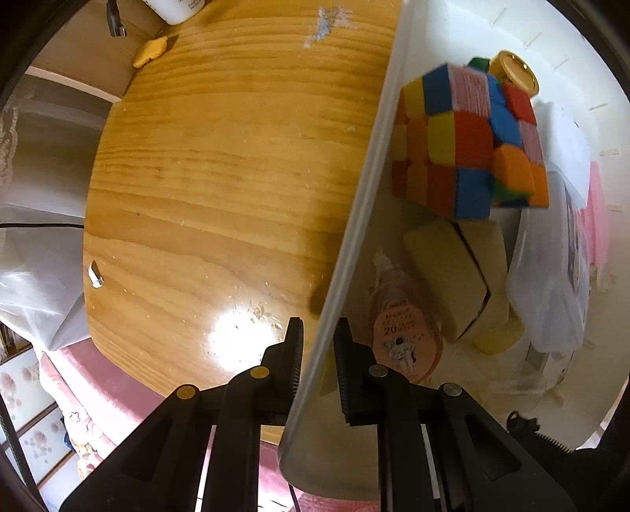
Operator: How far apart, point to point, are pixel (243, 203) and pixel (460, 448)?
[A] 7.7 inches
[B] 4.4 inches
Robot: [A] 7.7 inches
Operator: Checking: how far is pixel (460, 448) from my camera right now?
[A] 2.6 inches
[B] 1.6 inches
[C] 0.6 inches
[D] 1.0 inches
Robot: [B] 1.6 inches
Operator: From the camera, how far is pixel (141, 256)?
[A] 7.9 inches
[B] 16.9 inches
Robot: [A] 7.9 inches
